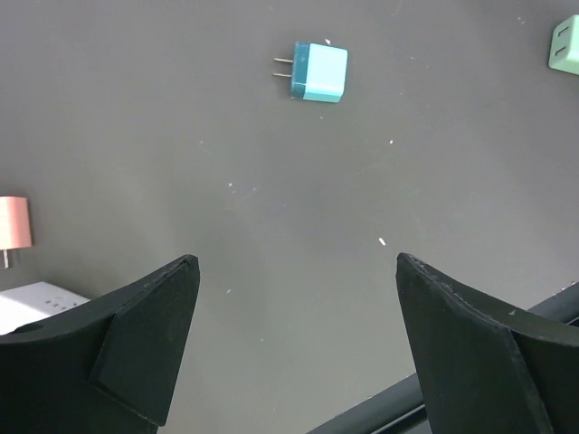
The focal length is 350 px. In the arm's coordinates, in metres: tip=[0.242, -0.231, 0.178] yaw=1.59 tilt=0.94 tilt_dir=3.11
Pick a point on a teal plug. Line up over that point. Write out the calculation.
Teal plug: at (318, 71)
Going straight down, the gripper lands at: (288, 252)
Gap right in the image: about 0.026 m
Gap up in the image: about 0.149 m
Image right, in the arm's axes = (cos(yaw), sin(yaw)) = (cos(1.59), sin(1.59)) = (-0.019, 1.000)
Image up, in the arm's axes = (-sin(yaw), cos(yaw)) = (-1.000, -0.019)
Move = gap right * image right + gap up * image up = 0.026 * (-0.019, 1.000) + 0.149 * (-1.000, -0.019) = (-0.149, 0.023) m
Target = tip + move = (0.242, -0.231) + (-0.149, 0.023) = (0.093, -0.208) m
Distance to move = sqrt((-0.149)^2 + 0.023^2) = 0.151 m
Lined up already (within 0.02 m)? 0.151 >= 0.02, so no
